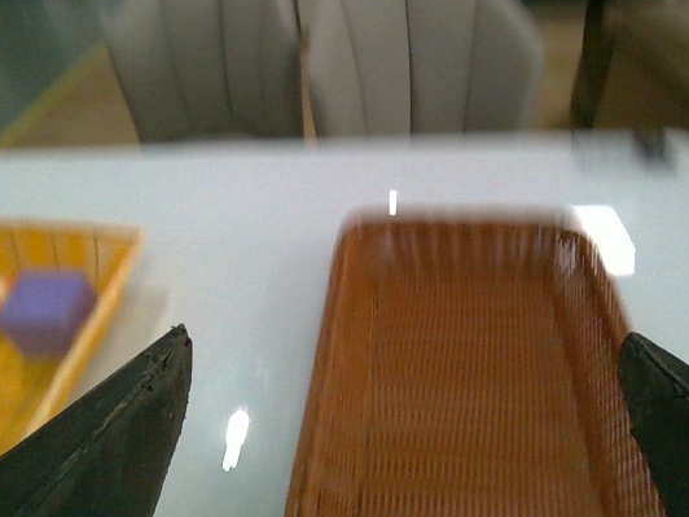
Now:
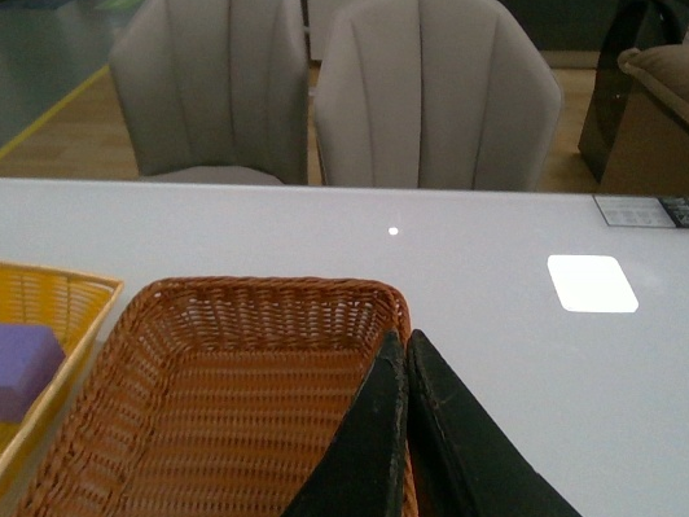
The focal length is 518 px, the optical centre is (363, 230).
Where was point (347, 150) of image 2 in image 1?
[340, 112]
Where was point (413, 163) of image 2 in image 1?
[405, 121]
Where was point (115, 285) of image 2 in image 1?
[138, 237]
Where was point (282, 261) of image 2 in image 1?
[285, 212]
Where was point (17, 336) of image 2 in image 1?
[57, 282]
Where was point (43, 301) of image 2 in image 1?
[73, 255]
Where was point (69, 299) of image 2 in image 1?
[96, 251]
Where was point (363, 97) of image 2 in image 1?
[353, 60]
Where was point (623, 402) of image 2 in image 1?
hidden
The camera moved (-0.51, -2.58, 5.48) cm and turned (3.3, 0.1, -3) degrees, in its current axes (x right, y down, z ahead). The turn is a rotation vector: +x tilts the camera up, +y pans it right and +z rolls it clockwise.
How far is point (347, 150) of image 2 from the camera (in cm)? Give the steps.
Same point in image 1: (340, 112)
Lens distortion: small
Corrected for the turn = (340, 112) rotated by (-3.3, -0.1, 3) degrees = (345, 142)
Shift in y = 142 - 150 = -8 px, too small to triangulate
Depth by eye ≈ 95.1 cm
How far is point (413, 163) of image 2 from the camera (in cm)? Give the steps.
Same point in image 1: (405, 121)
Lens distortion: small
Corrected for the turn = (405, 121) rotated by (-3.3, -0.1, 3) degrees = (408, 154)
Shift in y = 154 - 163 = -9 px, too small to triangulate
Depth by eye ≈ 103.0 cm
